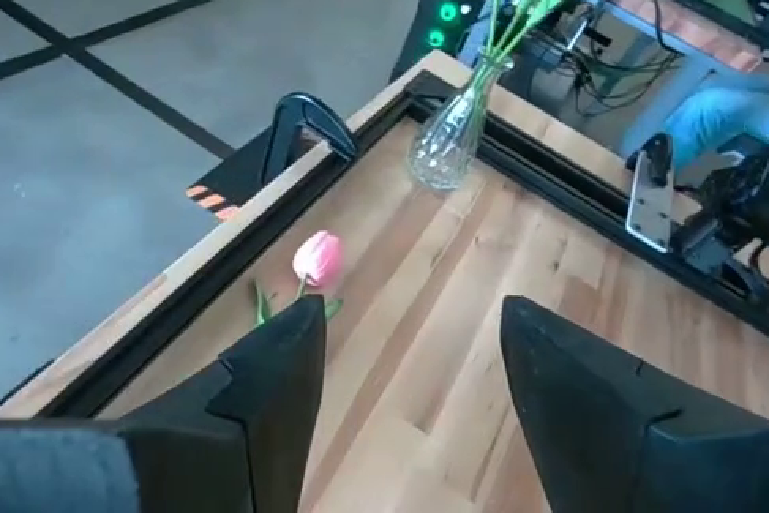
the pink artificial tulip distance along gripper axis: 278 millimeters
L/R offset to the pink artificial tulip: left 54 millimeters
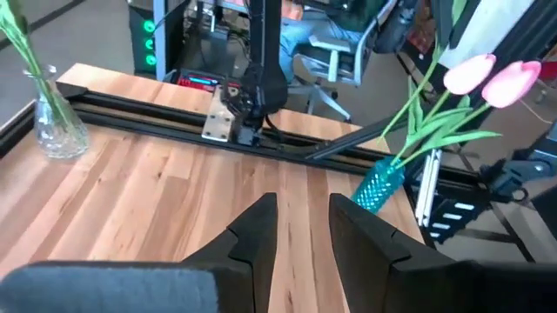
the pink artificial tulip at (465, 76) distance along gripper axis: 211 millimeters
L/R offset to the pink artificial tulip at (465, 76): right 184 millimeters
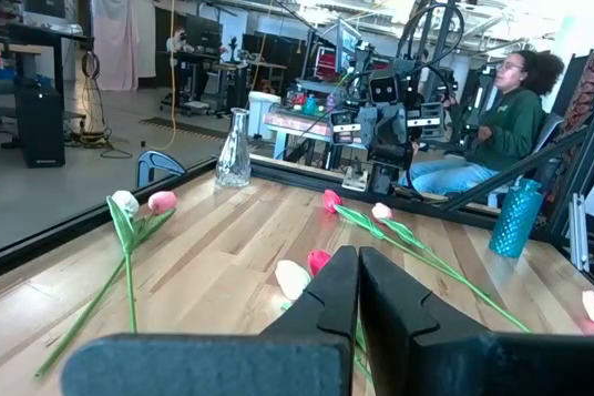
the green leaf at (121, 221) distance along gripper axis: 290 millimeters
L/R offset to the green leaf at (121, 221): left 253 millimeters
